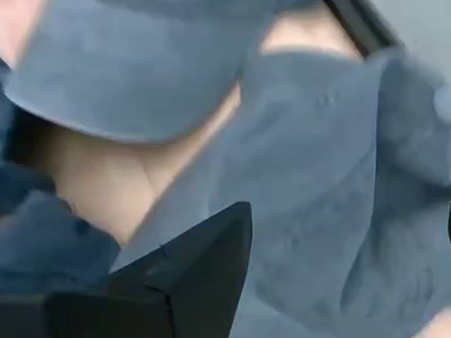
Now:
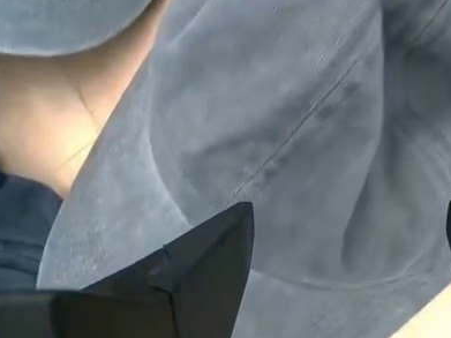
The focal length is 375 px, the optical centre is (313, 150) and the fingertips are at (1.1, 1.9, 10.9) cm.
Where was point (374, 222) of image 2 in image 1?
[362, 283]
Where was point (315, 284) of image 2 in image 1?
[320, 323]
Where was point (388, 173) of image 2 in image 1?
[373, 251]
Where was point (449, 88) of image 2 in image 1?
[418, 195]
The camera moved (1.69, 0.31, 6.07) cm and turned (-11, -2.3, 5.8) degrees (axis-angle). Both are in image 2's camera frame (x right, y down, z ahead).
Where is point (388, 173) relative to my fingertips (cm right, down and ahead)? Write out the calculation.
Same point in image 1: (373, 251)
Lens distortion: small
Without the rotation = (373, 251) rotated by (11, 2.3, -5.8) degrees = (393, 170)
Parallax in x = 393 − 388 = 5 px, too small to triangulate
Estimated depth ≈ 14.0 cm
Right of the camera = (x − centre x) × depth / focal length = (388 − 313) × 14.0 / 375 = 2.8 cm
Down from the camera = (y − centre y) × depth / focal length = (173 − 150) × 14.0 / 375 = 0.9 cm
Offset = (right, down, depth) − fingertips = (2.8, 0.9, 14.0) − (1.1, 1.9, 10.9) = (1.7, -1.0, 3.1) cm
Would the fingertips close on that exact spot? no
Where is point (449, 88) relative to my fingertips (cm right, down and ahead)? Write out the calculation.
Same point in image 1: (418, 195)
Lens distortion: small
Without the rotation = (418, 195) rotated by (11, 2.3, -5.8) degrees = (435, 111)
Parallax in y = 111 − 88 = 23 px
Pixels from centre = 111 − 150 = -39 px
Depth = (focal length × move down − pixels from centre × move ahead) / parallax = (375 × 0.31 − (-39) × 6.07) / 23 = (116.25 − (-236.73)) / 23 = 352.98 / 23 = 15.3 cm
Right of the camera = (x − centre x) × depth / focal length = (449 − 313) × 15.3 / 375 = 5.5 cm
Down from the camera = (y − centre y) × depth / focal length = (88 − 150) × 15.3 / 375 = -2.5 cm
Offset = (right, down, depth) − fingertips = (5.5, -2.5, 15.3) − (1.1, 1.9, 10.9) = (4.4, -4.4, 4.4) cm
Would the fingertips close on that exact spot? no
